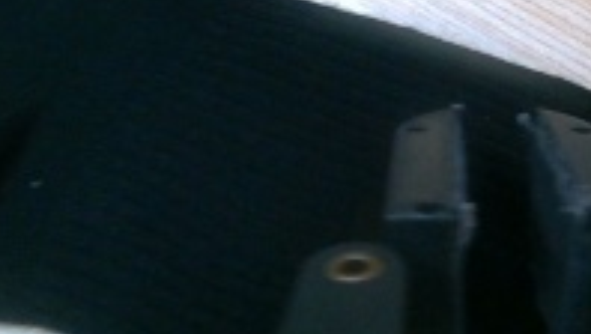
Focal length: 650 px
> is point (529, 207) further away than 20 centimeters from cam
Write 1 for yes and 0 for no.
0
> Tell me the distance between the camera and point (255, 216).
Roughly 10.1 centimeters
> Next: point (470, 159) or point (180, 64), which is closer to the camera?
Point (470, 159)
> Estimate the camera's range to point (347, 49).
Roughly 11.3 centimeters
> Range to point (240, 52)?
Roughly 11.8 centimeters
